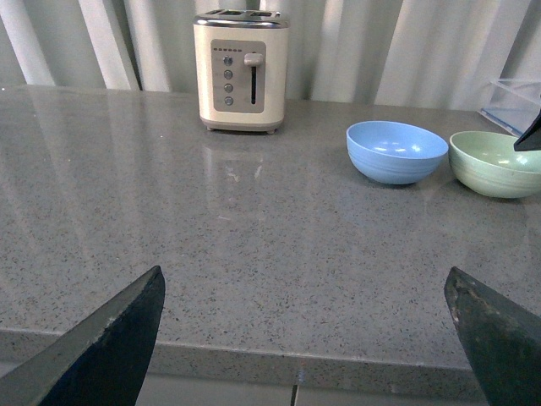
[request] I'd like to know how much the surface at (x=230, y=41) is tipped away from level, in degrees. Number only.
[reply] 90
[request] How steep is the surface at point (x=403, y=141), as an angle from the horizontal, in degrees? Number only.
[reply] 61
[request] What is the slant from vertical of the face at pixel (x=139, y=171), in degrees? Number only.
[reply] 90
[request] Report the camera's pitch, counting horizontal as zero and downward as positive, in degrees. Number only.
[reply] 32
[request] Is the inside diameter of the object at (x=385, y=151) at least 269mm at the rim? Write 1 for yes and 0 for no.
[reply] 0
